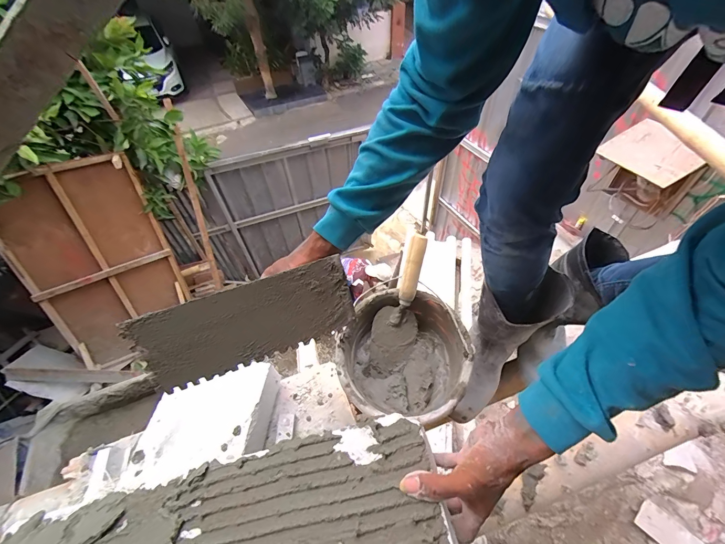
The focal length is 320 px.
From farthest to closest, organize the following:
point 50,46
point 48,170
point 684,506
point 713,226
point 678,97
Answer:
1. point 48,170
2. point 684,506
3. point 678,97
4. point 50,46
5. point 713,226

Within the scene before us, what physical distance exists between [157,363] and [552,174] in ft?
1.59

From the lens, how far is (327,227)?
410 mm

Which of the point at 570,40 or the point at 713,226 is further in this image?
the point at 570,40

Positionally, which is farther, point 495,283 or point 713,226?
point 495,283

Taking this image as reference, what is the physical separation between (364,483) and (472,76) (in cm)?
42.9

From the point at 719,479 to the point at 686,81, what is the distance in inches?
101.97

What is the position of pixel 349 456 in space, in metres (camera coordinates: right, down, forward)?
(-0.015, 0.216, 0.378)

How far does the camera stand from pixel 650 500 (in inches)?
69.57

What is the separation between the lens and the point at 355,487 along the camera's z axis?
1.160 feet

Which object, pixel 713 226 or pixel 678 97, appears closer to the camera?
pixel 713 226

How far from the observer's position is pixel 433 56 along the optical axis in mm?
288

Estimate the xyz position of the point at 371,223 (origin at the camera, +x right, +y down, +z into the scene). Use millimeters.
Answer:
(11, -62, 417)

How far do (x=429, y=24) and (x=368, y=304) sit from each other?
447mm

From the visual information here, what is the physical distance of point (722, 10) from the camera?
0.589 feet

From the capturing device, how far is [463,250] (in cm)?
215.4

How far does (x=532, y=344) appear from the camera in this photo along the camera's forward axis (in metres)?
0.66

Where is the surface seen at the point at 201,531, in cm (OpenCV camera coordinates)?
(-18.5, 29.8, 36.9)

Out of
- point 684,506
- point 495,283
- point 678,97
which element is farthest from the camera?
point 684,506

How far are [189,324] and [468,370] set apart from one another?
16.67 inches

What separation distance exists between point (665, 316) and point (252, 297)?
1.305 feet

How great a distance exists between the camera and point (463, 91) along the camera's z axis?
31.3 cm

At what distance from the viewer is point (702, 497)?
1.73m
